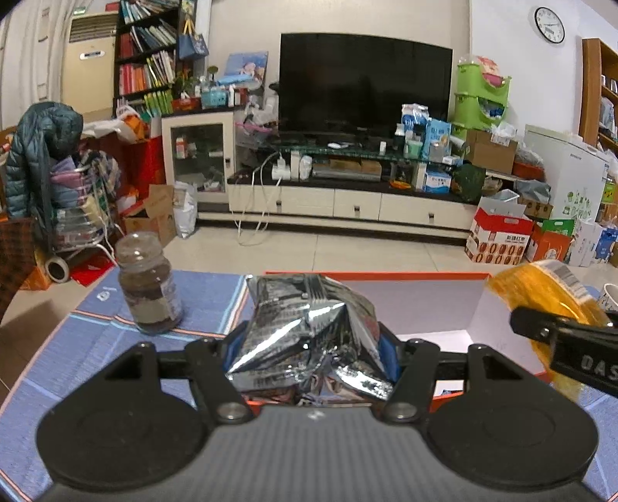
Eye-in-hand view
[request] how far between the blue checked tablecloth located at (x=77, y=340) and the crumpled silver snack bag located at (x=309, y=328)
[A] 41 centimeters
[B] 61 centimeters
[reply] [A] 41 centimeters
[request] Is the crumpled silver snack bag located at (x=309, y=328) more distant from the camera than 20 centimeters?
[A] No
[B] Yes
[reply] [A] No
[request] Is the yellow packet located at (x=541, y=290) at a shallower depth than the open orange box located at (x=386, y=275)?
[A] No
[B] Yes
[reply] [B] Yes
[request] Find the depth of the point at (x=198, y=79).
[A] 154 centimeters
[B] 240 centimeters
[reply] [A] 154 centimeters
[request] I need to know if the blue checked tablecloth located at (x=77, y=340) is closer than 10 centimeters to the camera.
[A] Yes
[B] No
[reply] [B] No
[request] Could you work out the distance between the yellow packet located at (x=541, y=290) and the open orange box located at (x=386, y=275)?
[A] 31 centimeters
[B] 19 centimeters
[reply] [B] 19 centimeters
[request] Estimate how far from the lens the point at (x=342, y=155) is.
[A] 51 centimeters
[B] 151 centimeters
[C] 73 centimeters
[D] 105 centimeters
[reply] [B] 151 centimeters
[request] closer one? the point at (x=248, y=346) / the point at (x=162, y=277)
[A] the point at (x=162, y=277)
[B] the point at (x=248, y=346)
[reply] [B] the point at (x=248, y=346)
